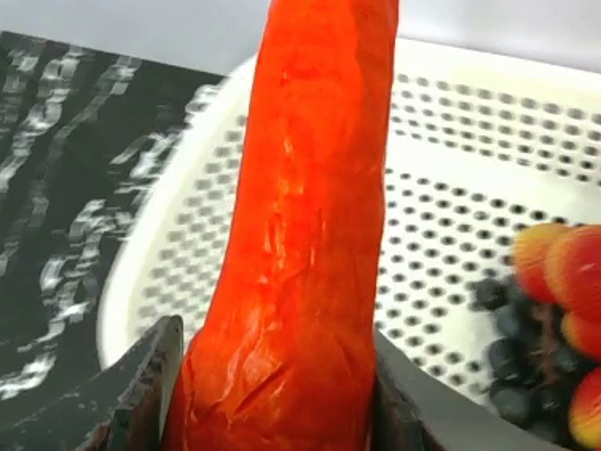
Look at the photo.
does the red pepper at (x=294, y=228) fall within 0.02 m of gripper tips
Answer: No
